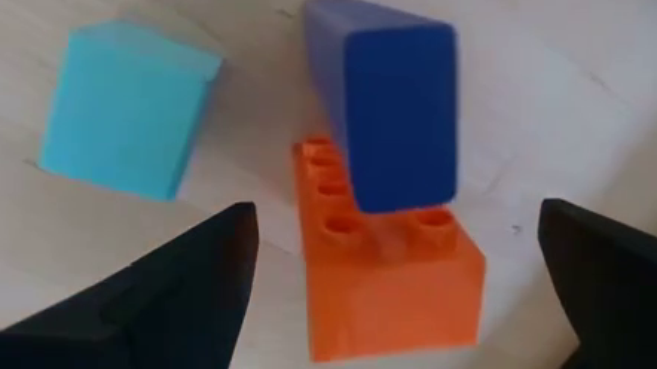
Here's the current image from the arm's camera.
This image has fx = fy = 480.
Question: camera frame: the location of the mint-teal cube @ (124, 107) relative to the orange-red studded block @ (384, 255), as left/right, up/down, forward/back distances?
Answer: Left: 0.050m, up: 0.026m, forward: 0.011m.

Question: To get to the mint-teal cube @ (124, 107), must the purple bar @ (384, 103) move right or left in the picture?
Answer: Left.

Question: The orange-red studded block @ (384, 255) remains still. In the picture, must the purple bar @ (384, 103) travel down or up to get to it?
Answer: Down.

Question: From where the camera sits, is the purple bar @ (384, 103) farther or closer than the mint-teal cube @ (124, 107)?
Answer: Closer.

